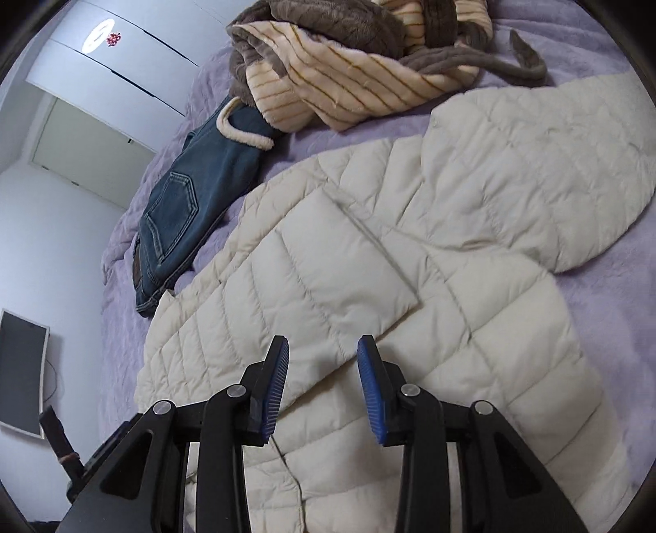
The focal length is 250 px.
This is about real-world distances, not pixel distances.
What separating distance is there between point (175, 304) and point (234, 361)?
15.0 centimetres

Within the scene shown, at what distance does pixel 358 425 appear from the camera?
0.122 m

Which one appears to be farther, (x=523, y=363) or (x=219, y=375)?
(x=219, y=375)

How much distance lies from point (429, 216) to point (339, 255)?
0.064 meters

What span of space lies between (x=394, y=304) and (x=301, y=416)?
0.092m

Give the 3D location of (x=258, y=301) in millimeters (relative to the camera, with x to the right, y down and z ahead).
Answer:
(-48, 17, 185)

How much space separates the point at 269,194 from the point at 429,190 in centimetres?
15.3

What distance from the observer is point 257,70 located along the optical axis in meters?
0.239

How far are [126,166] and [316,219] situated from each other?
8.393 feet

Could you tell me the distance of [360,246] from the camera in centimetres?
15.6

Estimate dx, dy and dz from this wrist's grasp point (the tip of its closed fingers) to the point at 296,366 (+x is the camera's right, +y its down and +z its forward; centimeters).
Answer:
(-1.7, 1.8, 2.2)

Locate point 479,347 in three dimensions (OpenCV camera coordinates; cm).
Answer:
(7.5, 3.3, 10.1)

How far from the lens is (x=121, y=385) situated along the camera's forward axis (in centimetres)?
40.4

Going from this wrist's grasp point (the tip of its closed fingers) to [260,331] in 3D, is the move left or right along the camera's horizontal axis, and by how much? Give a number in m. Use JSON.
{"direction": "left", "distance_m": 0.045}

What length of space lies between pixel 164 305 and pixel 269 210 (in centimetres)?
20.1

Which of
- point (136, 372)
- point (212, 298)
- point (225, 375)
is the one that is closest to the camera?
point (225, 375)

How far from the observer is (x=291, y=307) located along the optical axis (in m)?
0.167

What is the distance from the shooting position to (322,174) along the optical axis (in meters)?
0.218

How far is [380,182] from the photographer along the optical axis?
18.2 cm

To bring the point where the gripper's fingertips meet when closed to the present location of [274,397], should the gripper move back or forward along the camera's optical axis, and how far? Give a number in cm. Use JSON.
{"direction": "back", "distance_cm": 4.4}

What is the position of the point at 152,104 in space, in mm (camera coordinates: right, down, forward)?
(-1273, -1309, 1222)

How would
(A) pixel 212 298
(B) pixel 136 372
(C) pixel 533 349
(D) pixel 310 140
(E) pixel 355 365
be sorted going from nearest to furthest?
1. (C) pixel 533 349
2. (E) pixel 355 365
3. (A) pixel 212 298
4. (D) pixel 310 140
5. (B) pixel 136 372

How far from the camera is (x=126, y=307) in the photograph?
53.3 centimetres

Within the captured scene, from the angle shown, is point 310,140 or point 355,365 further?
point 310,140

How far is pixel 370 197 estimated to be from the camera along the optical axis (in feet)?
0.597

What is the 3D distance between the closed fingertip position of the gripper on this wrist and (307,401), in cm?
4.6

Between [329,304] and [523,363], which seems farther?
[329,304]
